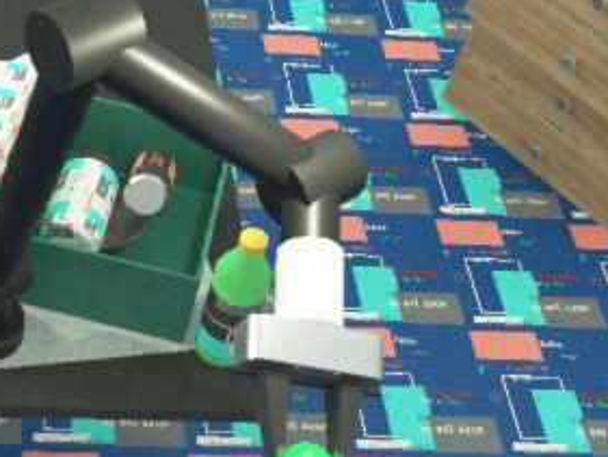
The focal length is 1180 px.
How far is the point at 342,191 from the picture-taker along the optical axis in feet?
3.496

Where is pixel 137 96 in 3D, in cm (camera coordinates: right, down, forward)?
(-13.4, -10.8, 96.2)

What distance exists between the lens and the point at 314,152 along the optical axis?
41.54 inches

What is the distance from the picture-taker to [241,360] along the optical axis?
973 millimetres

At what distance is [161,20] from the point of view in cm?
182.8

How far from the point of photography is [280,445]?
95.3 centimetres

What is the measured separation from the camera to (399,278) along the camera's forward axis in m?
2.424

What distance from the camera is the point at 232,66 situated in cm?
274.8

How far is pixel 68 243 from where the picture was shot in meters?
1.373

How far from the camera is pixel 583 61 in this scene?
241.6 cm

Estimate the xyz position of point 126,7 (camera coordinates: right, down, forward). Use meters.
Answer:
(-0.138, -0.175, 0.934)

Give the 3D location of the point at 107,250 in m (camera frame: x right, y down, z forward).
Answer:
(-0.239, 0.025, 1.444)
